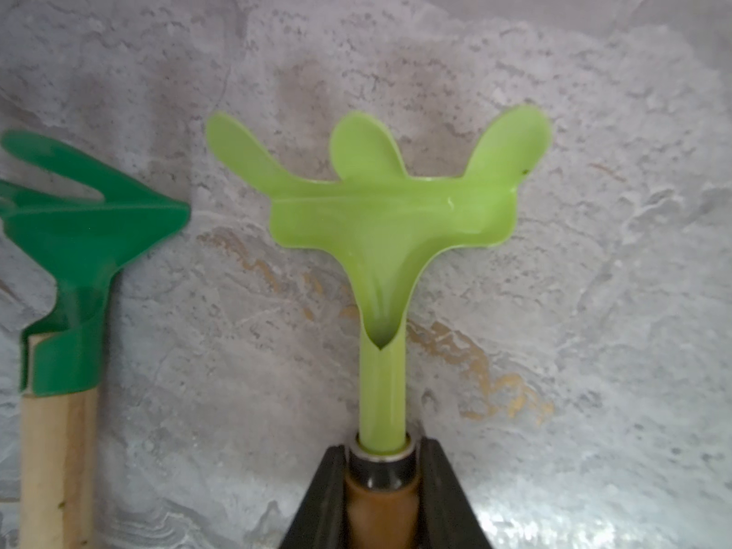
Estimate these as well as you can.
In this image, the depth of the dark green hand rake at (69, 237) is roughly 0.109 meters.
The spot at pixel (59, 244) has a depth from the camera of 0.110 meters.
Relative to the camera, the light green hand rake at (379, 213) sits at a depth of 0.091 meters.
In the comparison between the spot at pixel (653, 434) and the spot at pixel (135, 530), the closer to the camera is the spot at pixel (653, 434).
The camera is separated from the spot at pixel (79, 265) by 0.109 meters.
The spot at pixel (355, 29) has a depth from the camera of 0.098 meters.
